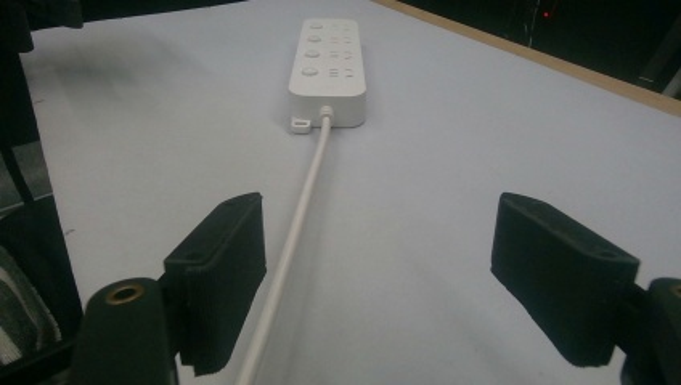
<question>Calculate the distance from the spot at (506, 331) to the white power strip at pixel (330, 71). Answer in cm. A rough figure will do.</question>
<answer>Approx. 25 centimeters.</answer>
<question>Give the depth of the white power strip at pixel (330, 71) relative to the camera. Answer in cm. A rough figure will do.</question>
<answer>Approx. 32 centimeters.</answer>
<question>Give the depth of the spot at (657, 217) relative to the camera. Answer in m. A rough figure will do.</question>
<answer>Approx. 0.24 meters.</answer>
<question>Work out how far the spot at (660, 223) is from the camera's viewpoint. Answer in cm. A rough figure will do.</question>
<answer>Approx. 24 centimeters.</answer>
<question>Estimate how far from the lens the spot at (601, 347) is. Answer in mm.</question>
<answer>Approx. 69 millimeters.</answer>
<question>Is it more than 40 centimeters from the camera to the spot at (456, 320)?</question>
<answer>No.</answer>
